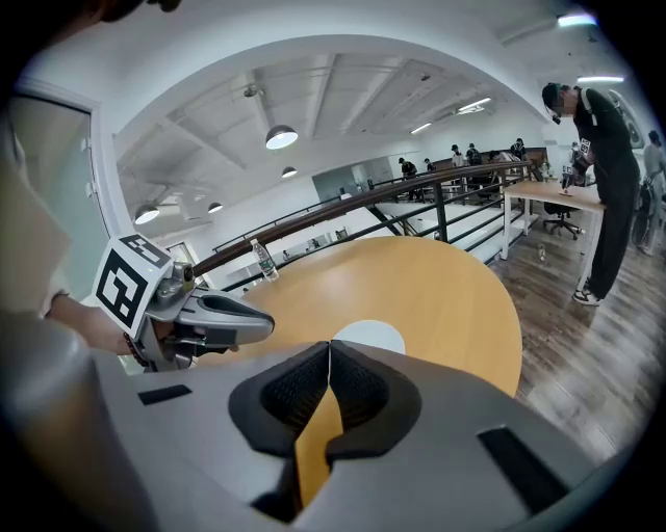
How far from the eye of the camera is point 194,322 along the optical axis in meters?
0.113

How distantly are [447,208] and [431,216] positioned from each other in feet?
1.882

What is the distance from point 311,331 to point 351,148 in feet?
23.475

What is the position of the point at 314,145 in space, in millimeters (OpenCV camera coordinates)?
(-682, -4535, 5274)

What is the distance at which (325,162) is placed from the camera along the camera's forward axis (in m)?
5.657

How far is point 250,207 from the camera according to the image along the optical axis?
574.6cm

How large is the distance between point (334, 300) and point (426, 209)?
1107 millimetres

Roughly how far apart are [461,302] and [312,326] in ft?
1.256

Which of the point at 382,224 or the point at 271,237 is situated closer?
the point at 271,237

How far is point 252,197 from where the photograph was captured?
18.491ft

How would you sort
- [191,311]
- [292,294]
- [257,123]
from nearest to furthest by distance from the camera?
[191,311] < [292,294] < [257,123]

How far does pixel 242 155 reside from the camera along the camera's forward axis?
13.997ft

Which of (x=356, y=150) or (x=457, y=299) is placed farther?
(x=356, y=150)

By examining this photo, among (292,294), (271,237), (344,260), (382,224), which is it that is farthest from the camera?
(382,224)

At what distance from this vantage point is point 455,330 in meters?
0.254

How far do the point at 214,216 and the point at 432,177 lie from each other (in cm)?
735.2

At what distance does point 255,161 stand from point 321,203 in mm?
3049

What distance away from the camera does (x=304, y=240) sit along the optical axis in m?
5.972

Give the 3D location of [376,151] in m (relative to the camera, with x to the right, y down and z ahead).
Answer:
(1.875, -4.766, 5.773)

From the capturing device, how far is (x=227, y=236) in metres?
5.906

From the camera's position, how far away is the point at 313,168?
567.5 centimetres

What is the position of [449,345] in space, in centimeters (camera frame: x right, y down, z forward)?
(22.1, 15.8, 23.6)

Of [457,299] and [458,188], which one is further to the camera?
[458,188]
